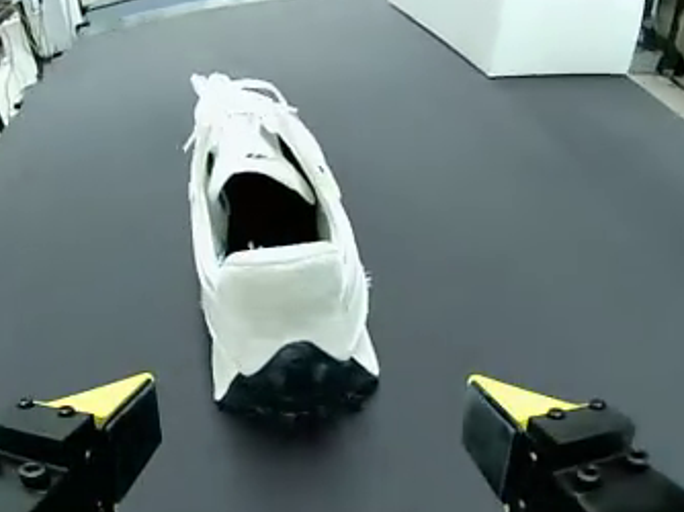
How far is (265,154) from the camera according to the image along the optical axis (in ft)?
0.74

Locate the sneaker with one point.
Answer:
(267, 238)

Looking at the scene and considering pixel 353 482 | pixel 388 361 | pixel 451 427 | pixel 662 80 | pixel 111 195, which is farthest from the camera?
pixel 662 80

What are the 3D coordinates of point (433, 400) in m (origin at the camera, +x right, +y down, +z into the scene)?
(0.053, 0.084, 0.236)

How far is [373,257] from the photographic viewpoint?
0.31 metres

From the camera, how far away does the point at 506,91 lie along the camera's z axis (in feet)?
1.61

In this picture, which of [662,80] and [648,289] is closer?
[648,289]

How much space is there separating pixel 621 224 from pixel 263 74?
0.45 meters

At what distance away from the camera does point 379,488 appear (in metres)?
0.20

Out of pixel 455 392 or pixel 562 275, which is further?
pixel 562 275

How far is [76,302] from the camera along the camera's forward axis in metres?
0.28

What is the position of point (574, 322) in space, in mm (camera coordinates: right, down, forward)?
(163, 48, 268)

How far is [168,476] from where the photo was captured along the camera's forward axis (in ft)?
0.65

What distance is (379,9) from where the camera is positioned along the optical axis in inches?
28.28

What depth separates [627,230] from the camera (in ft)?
1.07

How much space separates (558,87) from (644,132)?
137 mm

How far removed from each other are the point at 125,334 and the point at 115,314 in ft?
0.07

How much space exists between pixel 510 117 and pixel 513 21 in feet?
0.45
